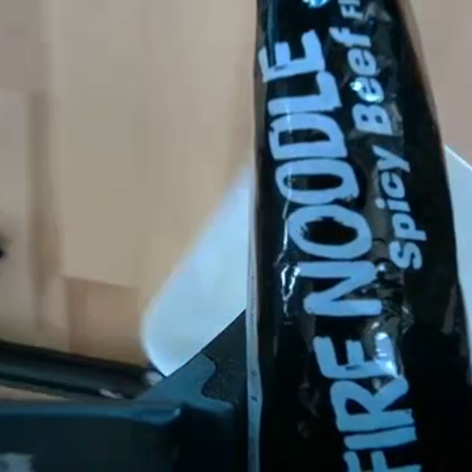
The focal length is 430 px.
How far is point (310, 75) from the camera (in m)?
0.06
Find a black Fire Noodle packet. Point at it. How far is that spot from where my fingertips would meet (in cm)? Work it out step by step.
Where the fingertips would meet: pixel (319, 314), depth ≈ 11.0 cm
Black Fire Noodle packet: pixel (362, 395), depth ≈ 5.3 cm
Ahead = object depth - fingertip depth = 5.3 - 11.0 = -5.7 cm
Right of the fingertips ≈ 0.0 cm
Down from the fingertips ≈ 0.0 cm
Total distance = √(ahead² + right² + down²) = √((-5.7)² + 0.0² + 0.0²) = 5.7 cm
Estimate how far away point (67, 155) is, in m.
0.23
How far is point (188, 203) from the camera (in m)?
0.23
